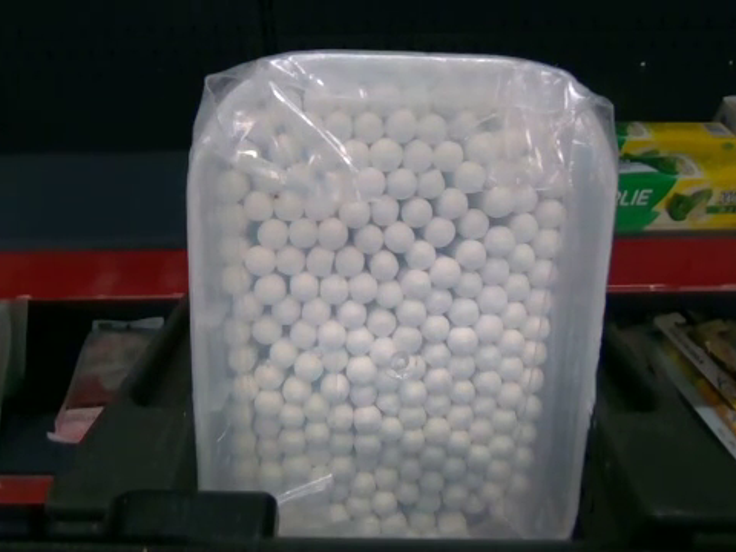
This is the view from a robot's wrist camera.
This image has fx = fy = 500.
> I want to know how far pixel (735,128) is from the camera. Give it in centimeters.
around 42.4 cm
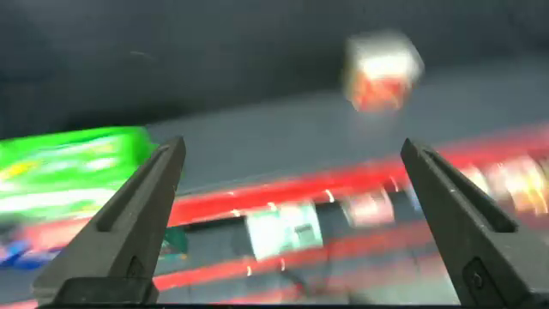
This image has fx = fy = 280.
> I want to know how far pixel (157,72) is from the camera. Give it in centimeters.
around 52.9 cm
